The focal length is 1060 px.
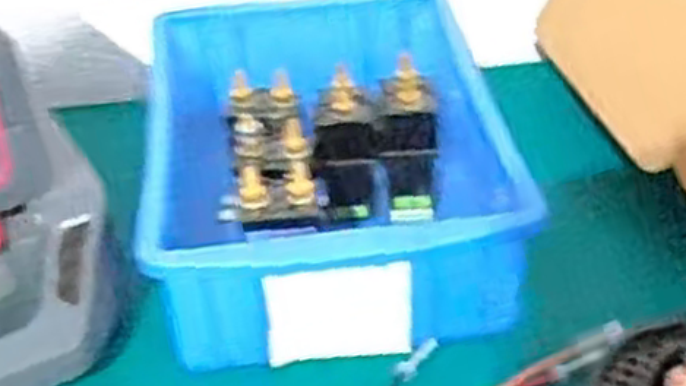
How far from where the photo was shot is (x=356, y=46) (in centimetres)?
63.9

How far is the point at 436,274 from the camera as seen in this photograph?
48.1 centimetres

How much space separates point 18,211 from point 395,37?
25.5cm

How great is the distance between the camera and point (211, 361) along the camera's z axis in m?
0.49

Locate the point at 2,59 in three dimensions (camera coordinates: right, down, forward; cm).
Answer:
(-14.0, -5.5, 44.5)

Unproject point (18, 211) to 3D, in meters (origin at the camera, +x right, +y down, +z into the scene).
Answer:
(-0.145, 0.008, 0.483)

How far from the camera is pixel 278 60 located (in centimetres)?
63.9

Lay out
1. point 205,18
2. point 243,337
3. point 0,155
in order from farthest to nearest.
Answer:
point 205,18
point 243,337
point 0,155

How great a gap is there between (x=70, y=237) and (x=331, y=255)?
0.12 m

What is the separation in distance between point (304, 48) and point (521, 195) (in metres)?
0.21

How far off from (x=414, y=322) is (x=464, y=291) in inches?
1.07

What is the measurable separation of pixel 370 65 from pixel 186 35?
11.0 centimetres

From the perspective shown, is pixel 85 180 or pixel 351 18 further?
pixel 351 18

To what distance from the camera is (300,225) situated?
47.7 centimetres

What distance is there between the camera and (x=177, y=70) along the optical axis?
61.4cm

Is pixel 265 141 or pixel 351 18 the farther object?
pixel 351 18

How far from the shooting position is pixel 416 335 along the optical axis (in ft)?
1.62

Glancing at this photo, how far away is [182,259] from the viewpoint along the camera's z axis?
45.5cm

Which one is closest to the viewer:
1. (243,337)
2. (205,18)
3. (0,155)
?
(0,155)

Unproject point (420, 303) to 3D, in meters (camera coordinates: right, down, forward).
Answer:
(0.036, 0.051, 0.487)

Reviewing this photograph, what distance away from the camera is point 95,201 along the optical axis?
1.601 ft

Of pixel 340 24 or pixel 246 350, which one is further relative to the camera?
pixel 340 24
